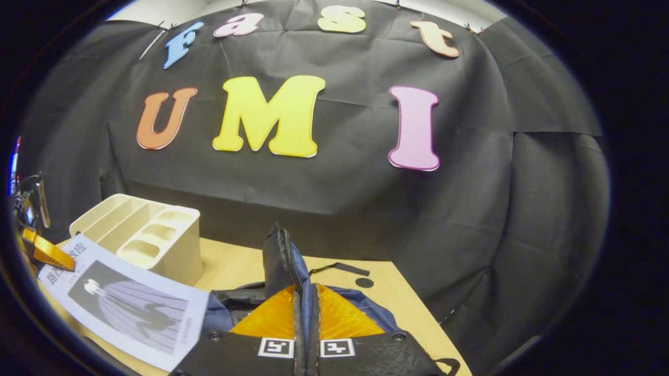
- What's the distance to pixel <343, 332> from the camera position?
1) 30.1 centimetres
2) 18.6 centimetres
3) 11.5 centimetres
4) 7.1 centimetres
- 4
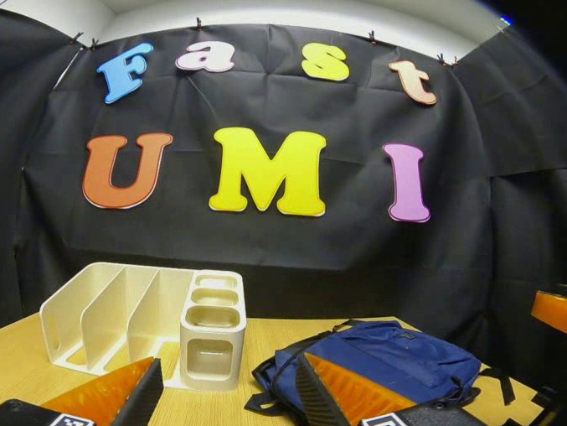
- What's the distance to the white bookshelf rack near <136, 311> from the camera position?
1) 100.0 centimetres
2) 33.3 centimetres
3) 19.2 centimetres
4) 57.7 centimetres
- 2
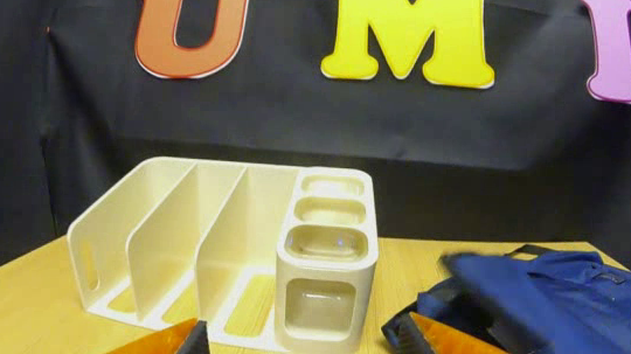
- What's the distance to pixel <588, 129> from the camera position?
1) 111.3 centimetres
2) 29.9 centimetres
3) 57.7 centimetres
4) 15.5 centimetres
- 3
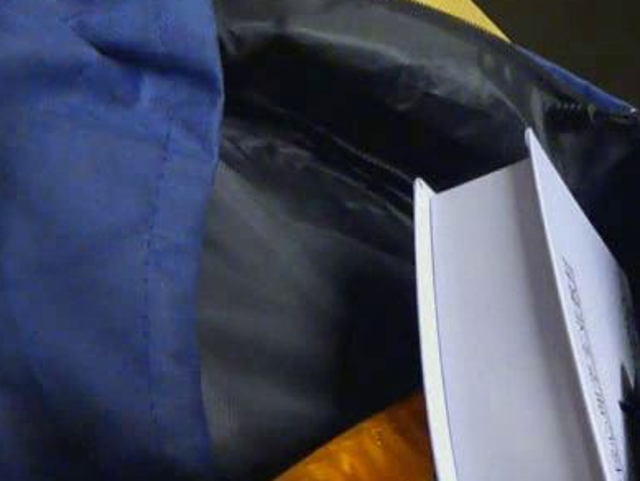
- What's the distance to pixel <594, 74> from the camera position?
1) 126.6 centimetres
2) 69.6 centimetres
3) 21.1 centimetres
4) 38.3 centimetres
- 4
